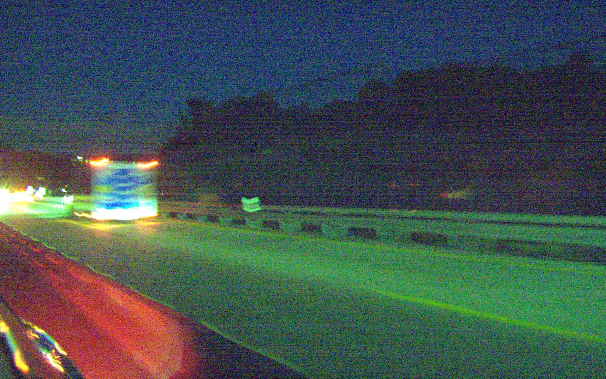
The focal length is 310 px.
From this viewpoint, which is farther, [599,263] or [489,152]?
[489,152]

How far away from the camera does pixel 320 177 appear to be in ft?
222

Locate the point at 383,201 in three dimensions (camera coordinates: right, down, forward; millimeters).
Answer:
(15413, 2299, 57187)

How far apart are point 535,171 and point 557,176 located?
295 centimetres

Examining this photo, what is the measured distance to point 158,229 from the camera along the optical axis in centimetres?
1352

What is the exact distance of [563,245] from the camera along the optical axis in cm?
719

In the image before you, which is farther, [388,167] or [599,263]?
[388,167]

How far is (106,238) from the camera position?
10394 millimetres

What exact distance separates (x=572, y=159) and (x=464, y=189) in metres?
18.5

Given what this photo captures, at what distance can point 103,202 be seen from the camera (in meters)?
13.8

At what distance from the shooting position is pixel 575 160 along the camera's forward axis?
49671 millimetres

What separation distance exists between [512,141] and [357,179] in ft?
110

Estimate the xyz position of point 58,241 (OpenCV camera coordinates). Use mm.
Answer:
(-7597, 1625, 9980)

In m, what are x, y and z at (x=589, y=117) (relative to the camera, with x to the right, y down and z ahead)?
(68.03, -16.21, 73.54)

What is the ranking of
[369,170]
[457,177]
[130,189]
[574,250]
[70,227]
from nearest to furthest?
[574,250] → [130,189] → [70,227] → [457,177] → [369,170]

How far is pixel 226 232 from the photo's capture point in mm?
11792

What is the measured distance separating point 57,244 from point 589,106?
336ft

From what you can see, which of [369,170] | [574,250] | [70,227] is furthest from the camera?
[369,170]

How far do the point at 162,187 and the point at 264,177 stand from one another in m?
65.3

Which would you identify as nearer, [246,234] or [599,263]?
[599,263]

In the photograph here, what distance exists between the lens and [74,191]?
16295 millimetres

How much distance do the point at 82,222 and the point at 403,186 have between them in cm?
4829

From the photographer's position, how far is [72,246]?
8.90 meters
